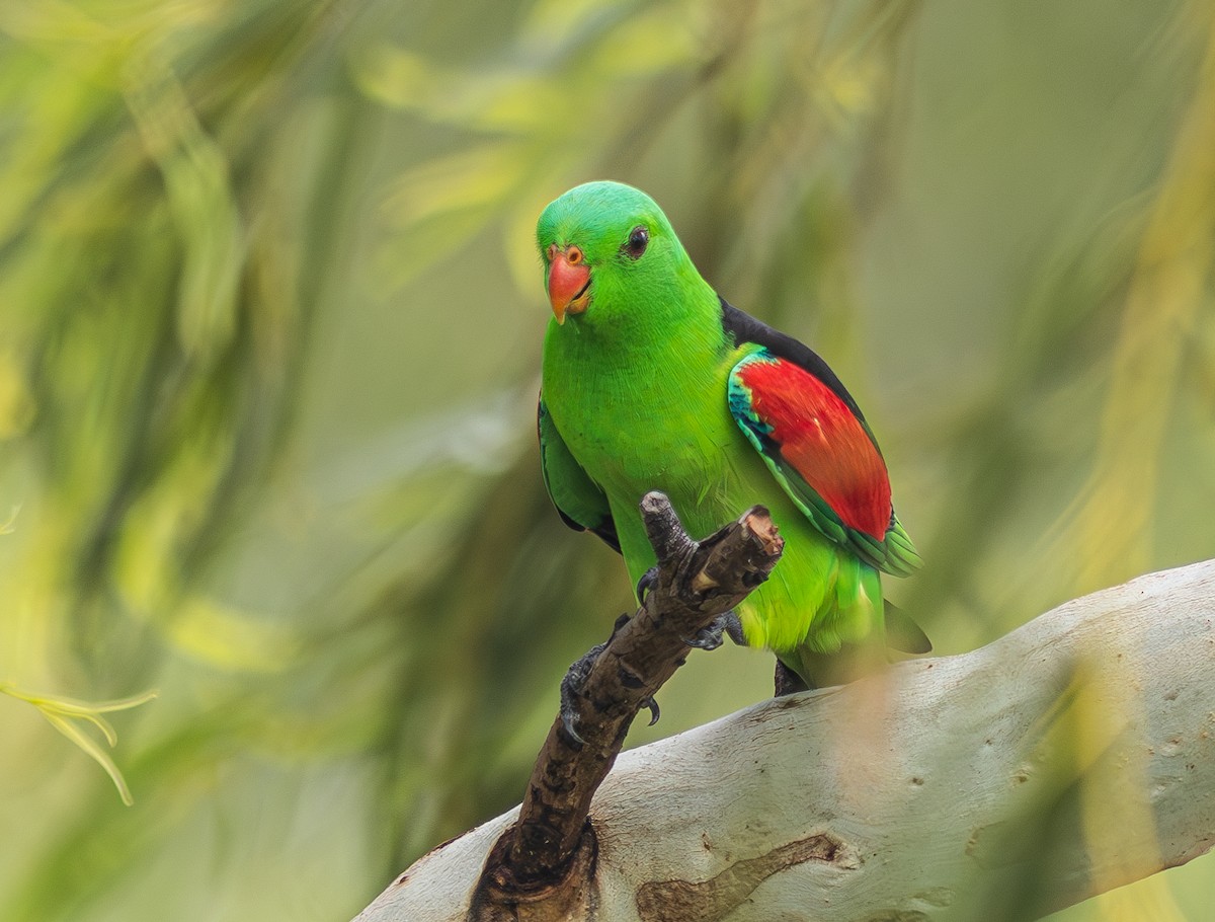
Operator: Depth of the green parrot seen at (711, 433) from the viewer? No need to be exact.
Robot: The camera is 25 in from the green parrot seen at (711, 433).
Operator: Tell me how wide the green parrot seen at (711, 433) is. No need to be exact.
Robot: Maybe 4 in.
